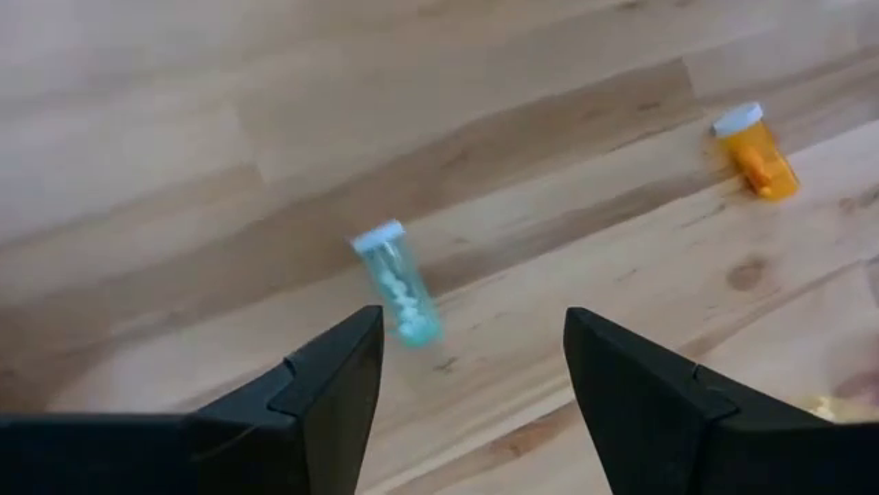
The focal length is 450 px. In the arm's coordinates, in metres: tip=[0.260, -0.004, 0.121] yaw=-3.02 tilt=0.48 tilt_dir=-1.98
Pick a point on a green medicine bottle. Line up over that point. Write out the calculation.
Green medicine bottle: at (396, 281)
Spot straight below the gripper: (397, 300)
Offset right in the picture ≈ 0.000 m
Offset up in the picture ≈ 0.011 m
Picture right, in the arm's axes = (cos(yaw), sin(yaw)) = (cos(-3.02), sin(-3.02)) = (-0.993, -0.121)
Picture up, in the arm's axes = (-sin(yaw), cos(yaw)) = (0.121, -0.993)
Move = offset right × picture right + offset up × picture up = 0.000 × (-0.993, -0.121) + 0.011 × (0.121, -0.993) = (0.001, -0.011) m
Goal = tip + move = (0.260, -0.004) + (0.001, -0.011) = (0.261, -0.015) m
Distance to move = √(0.001² + (-0.011)²) = 0.011 m
Lined up before moving (within 0.02 m)? 0.011 < 0.02, so yes
